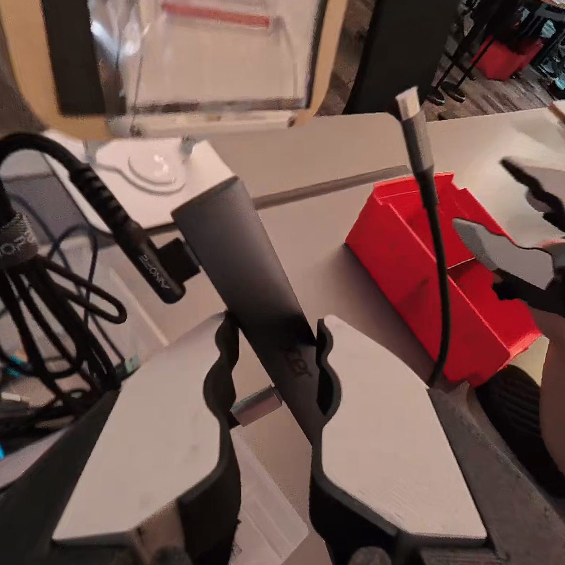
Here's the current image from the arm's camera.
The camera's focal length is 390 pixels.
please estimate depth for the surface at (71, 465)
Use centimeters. 6.9 centimeters
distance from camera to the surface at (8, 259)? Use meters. 0.134 meters
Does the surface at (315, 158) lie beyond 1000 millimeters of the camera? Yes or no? no
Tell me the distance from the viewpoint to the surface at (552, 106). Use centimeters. 180.7 centimeters
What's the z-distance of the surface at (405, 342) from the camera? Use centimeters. 54.7 centimeters
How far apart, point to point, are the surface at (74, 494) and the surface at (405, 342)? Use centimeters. 53.0 centimeters
